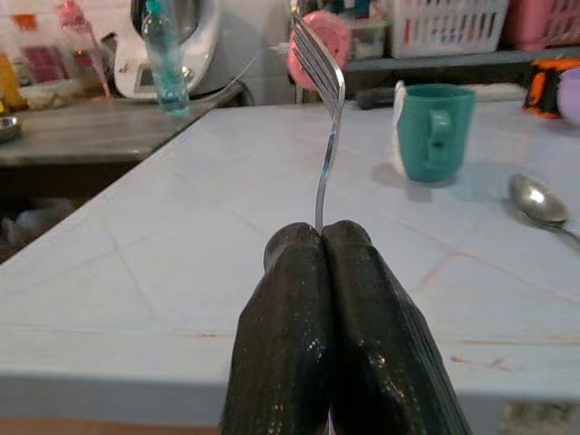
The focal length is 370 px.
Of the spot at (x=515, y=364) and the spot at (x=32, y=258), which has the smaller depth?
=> The spot at (x=515, y=364).
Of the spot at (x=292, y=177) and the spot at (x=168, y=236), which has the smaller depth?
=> The spot at (x=168, y=236).
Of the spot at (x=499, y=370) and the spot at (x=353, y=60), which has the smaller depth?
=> The spot at (x=499, y=370).
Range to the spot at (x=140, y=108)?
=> Around 925 millimetres.
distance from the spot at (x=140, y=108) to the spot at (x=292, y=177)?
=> Around 647 millimetres.
